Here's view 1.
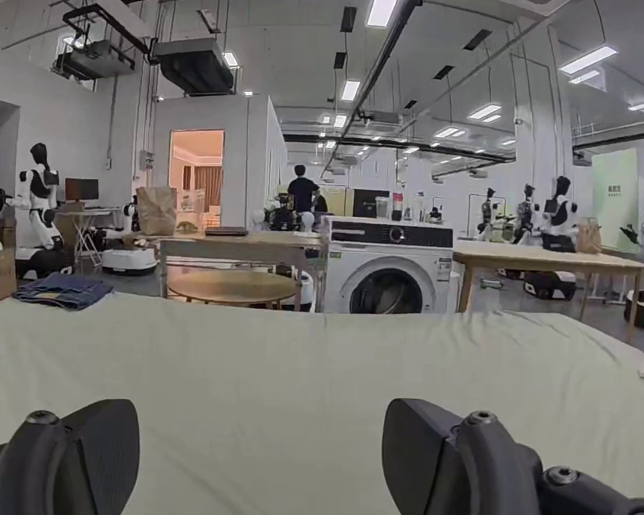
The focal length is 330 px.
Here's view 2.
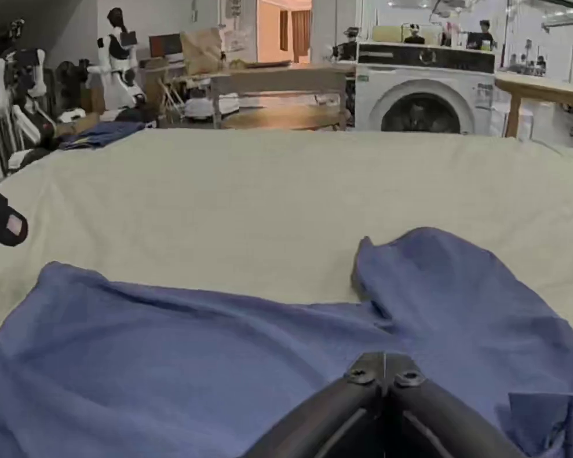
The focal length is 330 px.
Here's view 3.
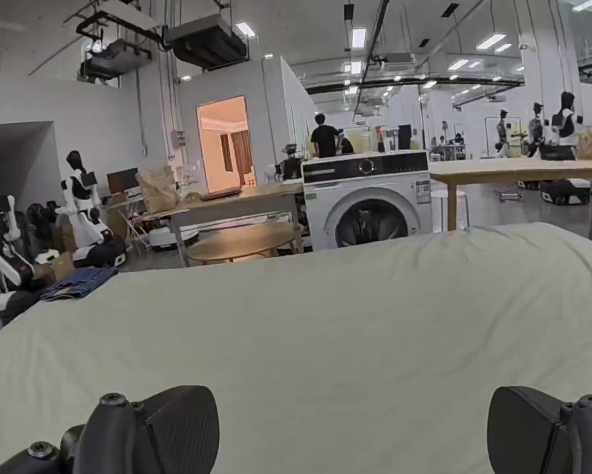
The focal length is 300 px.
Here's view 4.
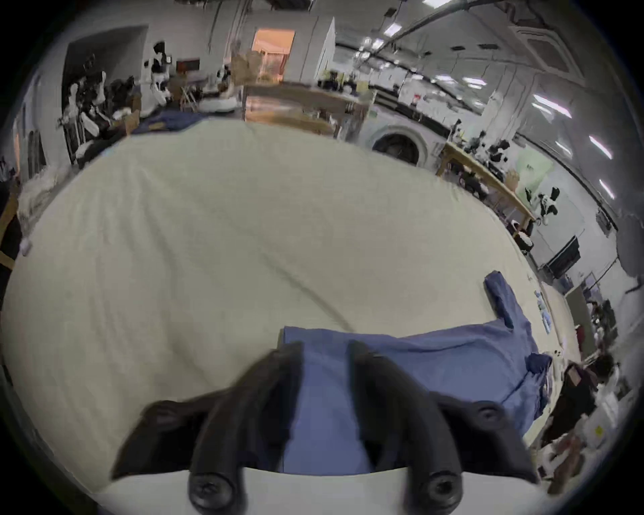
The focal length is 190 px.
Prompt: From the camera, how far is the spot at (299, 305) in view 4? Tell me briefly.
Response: Estimated at 0.7 feet.

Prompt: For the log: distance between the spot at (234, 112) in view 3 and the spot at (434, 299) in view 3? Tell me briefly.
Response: Approximately 21.9 feet.

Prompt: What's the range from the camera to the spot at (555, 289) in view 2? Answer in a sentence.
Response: That's 0.9 feet.

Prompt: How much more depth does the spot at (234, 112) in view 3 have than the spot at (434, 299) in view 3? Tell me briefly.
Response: About 19.0 feet further away.

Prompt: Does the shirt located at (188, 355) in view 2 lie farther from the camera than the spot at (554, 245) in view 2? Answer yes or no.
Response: no

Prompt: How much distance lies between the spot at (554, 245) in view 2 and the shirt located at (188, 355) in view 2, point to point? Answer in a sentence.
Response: It comes to 1.5 feet.

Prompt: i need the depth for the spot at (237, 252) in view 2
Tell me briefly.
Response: Around 1.4 feet.

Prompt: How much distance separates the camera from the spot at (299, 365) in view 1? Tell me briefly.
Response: About 2.1 feet from the camera.

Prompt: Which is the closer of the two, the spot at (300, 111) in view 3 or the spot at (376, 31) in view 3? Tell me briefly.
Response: Closer: the spot at (376, 31) in view 3

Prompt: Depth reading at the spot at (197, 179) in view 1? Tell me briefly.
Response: 21.2 feet.

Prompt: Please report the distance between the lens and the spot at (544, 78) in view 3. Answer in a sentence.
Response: I'd say 13.3 feet.

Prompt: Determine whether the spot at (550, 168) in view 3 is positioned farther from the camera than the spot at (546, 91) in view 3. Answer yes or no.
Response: no

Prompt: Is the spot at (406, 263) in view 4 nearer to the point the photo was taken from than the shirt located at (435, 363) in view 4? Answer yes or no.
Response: no

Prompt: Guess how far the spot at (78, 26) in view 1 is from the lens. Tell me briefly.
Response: Depth: 10.8 feet.

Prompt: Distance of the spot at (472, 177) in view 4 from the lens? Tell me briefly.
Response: 9.8 feet or so.

